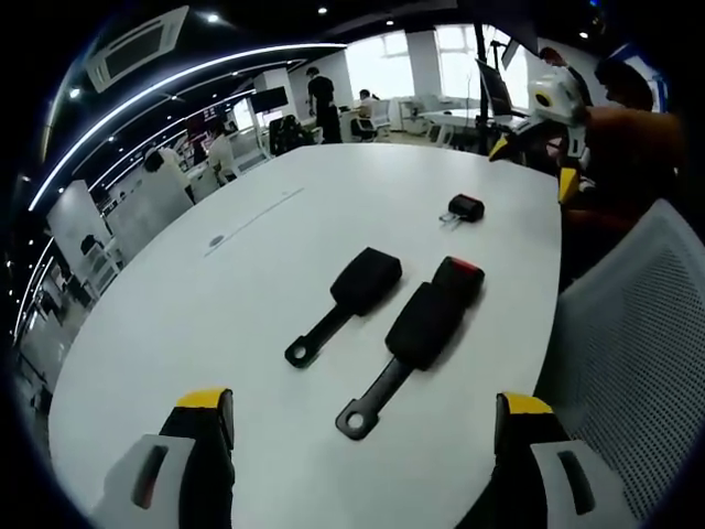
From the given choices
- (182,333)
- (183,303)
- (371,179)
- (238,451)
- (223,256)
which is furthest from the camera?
(371,179)

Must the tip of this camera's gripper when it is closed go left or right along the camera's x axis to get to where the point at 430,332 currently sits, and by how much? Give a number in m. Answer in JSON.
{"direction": "right", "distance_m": 0.054}

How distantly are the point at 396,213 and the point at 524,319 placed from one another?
0.265 metres

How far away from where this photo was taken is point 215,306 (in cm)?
29.8

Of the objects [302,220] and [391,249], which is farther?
[302,220]

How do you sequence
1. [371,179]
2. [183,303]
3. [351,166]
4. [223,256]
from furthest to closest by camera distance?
1. [351,166]
2. [371,179]
3. [223,256]
4. [183,303]

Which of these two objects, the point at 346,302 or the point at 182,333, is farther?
the point at 182,333

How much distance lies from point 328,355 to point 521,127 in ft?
1.390

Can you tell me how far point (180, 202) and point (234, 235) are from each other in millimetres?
796

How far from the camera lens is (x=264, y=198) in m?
0.556

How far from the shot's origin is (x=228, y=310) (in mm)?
289

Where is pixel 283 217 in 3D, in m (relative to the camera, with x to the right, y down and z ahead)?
(-0.164, -0.131, 0.448)

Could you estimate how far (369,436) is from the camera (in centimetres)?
16.2

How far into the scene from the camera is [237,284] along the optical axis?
1.066 ft

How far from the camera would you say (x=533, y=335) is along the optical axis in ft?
0.627

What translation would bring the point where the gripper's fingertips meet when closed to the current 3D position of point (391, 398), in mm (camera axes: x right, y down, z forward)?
(21, 42, 68)

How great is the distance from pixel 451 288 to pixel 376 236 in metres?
0.157

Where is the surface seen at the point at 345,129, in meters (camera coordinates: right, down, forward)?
(-0.301, -2.519, 3.281)

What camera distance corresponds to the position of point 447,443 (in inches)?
5.73

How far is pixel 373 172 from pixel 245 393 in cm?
54.5

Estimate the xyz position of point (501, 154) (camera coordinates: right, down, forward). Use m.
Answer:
(0.208, -0.191, 0.269)

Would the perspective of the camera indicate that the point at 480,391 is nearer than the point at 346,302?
Yes

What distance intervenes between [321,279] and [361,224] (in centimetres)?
12.9

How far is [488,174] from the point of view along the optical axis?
1.547ft

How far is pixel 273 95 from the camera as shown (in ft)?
10.090

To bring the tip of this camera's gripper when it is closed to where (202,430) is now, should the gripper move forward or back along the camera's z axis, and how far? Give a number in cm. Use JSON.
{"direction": "back", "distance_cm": 5.9}

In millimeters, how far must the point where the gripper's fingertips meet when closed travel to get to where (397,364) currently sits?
93
